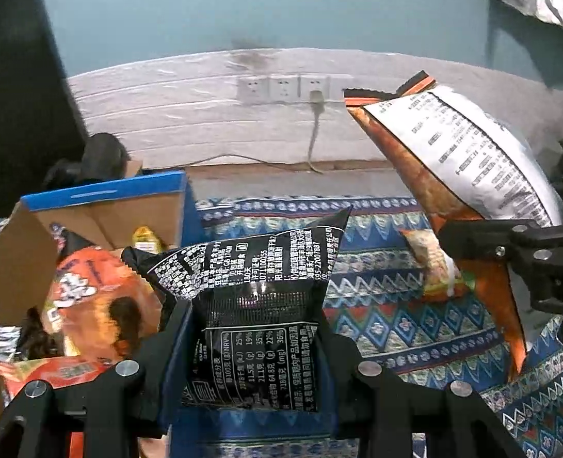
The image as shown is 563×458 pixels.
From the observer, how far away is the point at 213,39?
69.3cm

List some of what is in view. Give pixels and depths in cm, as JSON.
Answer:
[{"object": "black snack bag", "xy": [253, 291], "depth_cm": 9.8}, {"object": "patterned cloth", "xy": [398, 333], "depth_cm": 32.1}, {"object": "cardboard box", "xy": [0, 291], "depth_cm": 23.5}]

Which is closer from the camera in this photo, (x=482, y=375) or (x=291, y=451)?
(x=291, y=451)

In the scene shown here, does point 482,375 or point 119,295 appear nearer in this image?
point 119,295

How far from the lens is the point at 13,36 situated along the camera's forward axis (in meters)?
0.425

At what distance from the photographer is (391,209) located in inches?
16.09

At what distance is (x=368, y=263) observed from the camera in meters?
0.372

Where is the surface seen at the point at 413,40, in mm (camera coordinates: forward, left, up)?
(715, -382, 517)

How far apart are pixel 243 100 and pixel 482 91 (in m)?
0.789

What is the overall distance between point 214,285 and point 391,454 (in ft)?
0.249

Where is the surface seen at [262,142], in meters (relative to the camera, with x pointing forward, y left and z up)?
(0.952, 0.054, 0.265)

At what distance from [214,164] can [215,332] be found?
954mm

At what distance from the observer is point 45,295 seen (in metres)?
0.315

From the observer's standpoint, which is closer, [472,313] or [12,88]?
[472,313]

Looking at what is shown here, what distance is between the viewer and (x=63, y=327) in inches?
8.14

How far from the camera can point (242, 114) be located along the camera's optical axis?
0.871 m

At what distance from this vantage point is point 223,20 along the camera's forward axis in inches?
25.82

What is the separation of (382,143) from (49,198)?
35.1 centimetres
